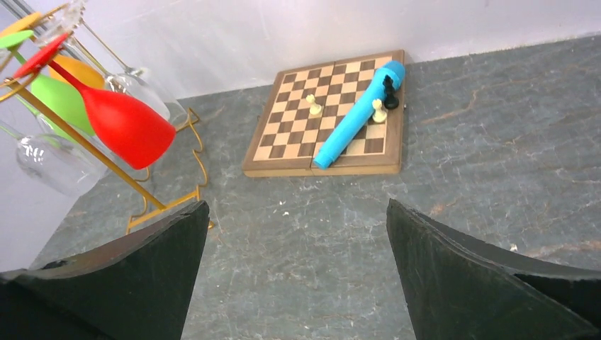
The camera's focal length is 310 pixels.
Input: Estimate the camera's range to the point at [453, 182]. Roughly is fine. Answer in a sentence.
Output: It's 44 cm away.
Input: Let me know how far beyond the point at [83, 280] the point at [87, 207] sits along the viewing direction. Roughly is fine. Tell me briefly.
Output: Around 67 cm, I think.
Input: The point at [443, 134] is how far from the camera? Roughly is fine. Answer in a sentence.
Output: It's 49 cm away.
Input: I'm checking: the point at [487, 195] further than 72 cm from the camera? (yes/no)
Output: No
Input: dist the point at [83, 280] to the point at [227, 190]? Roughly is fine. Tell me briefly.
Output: Looks like 54 cm.
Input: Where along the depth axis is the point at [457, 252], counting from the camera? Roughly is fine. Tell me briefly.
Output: 8 cm.
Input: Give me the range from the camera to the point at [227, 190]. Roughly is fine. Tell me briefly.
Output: Maybe 59 cm.
